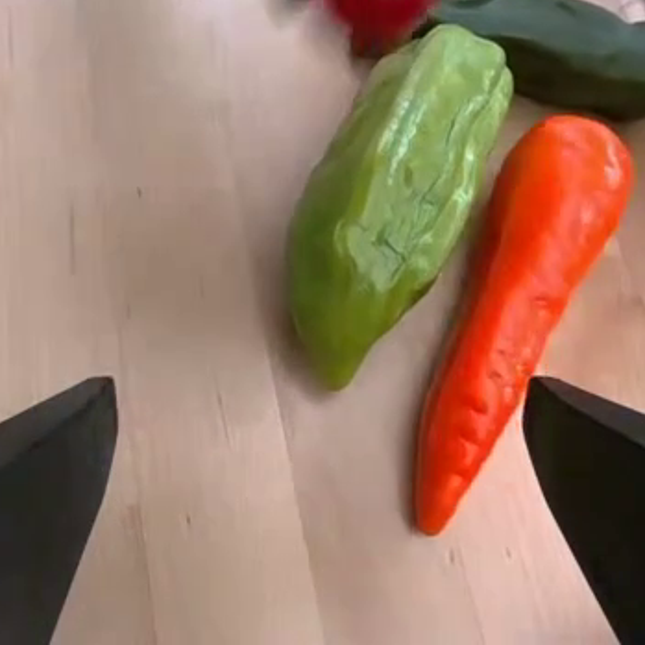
Query: is the light green vegetable at <385, 204> thinner than 100 millimeters across
True or false?
Result: True.
Query: Quick question, how long is the light green vegetable at <385, 204>? (Unit: mm)
Result: 116 millimeters, roughly.
Query: What is the direct line distance between the carrot at <566, 176> and the light green vegetable at <385, 204>? (Unit: mm)
Result: About 67 millimeters.
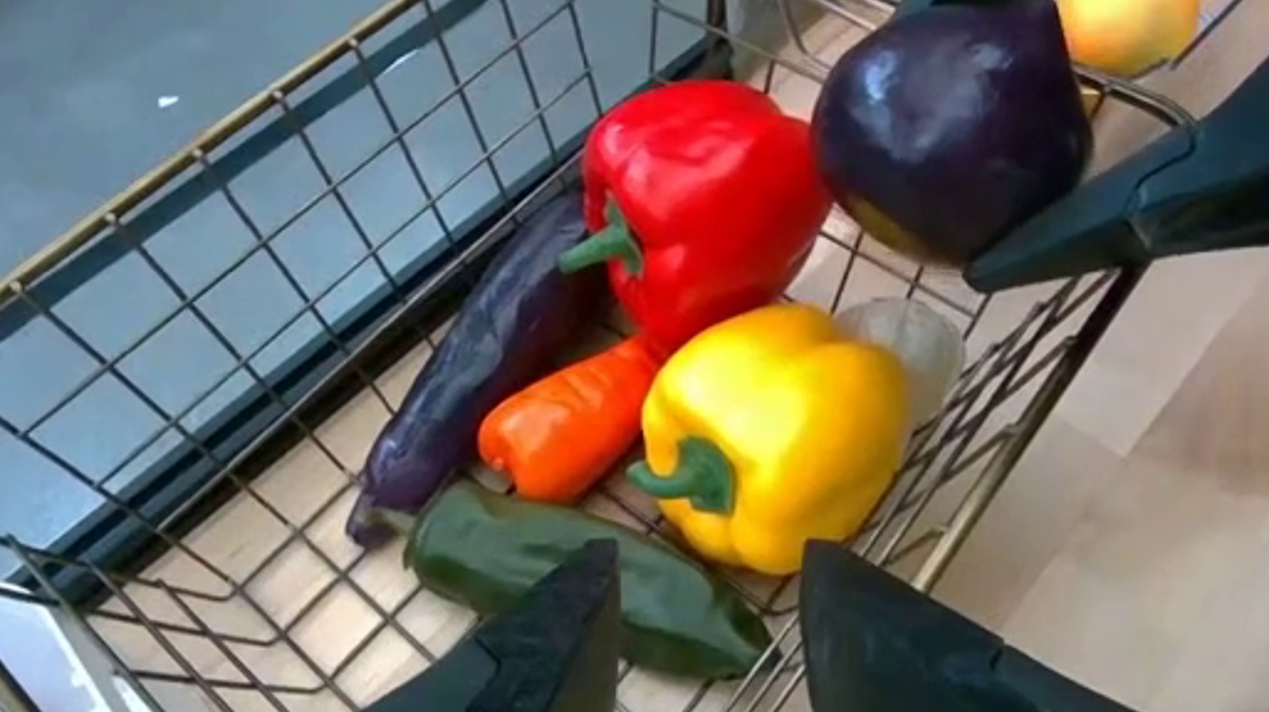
Query: is the carrot thinner than 80 millimeters across
True or false?
Result: True.
Query: What is the direct line distance between the dark green veg at <488, 540> and the yellow pepper at <775, 419>? (Unit: mm)
Result: About 97 millimeters.
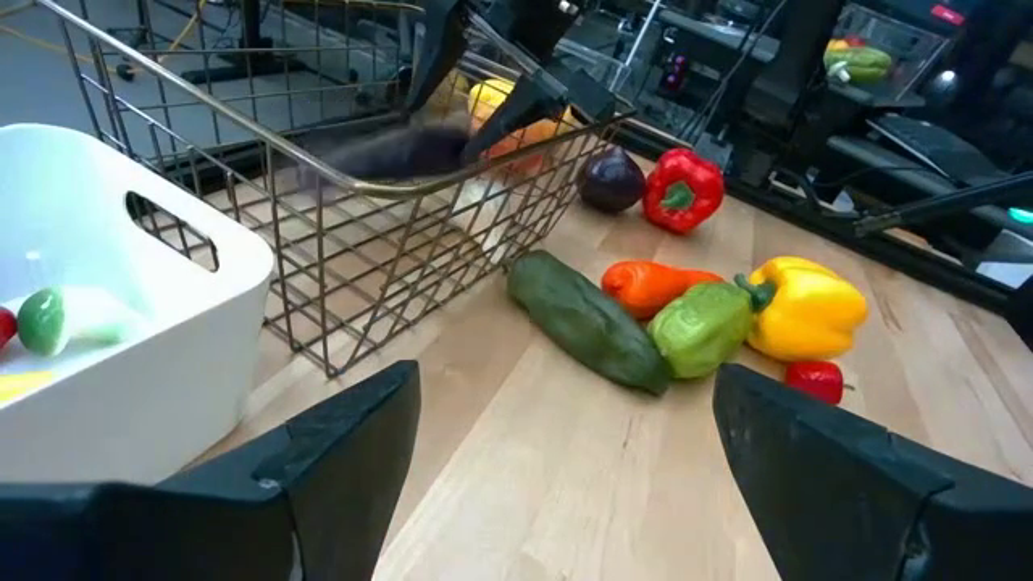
Query: is the cucumber at <586, 323> thinner than 31 millimeters across
True or false?
Result: False.
Query: What is the direct line distance between the cucumber at <586, 323> and the red pepper at <683, 196>? (Unit: mm)
Result: About 242 millimeters.
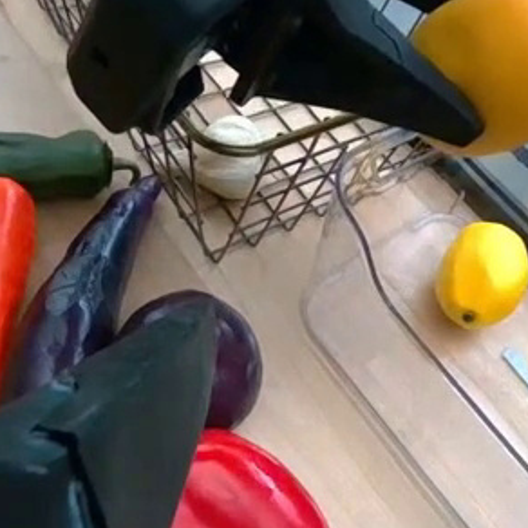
Query: is the lemon at <481, 281> thinner than 30 millimeters across
True or false?
Result: False.
Query: What is the direct line distance between the glossy red pepper at <248, 516> and the lemon at <481, 281>? (Unit: mm)
Result: About 186 millimeters.
